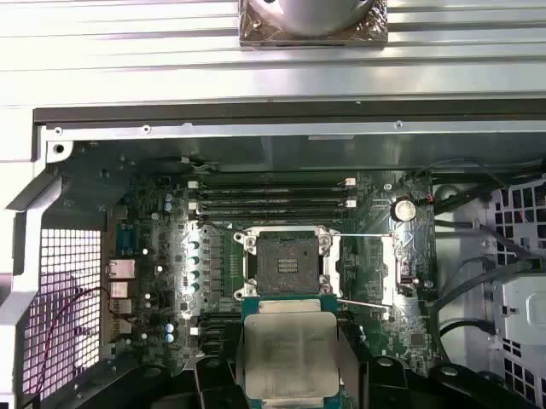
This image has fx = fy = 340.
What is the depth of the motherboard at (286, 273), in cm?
31.4
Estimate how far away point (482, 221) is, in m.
0.34
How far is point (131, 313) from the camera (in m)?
0.31
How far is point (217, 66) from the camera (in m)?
0.37
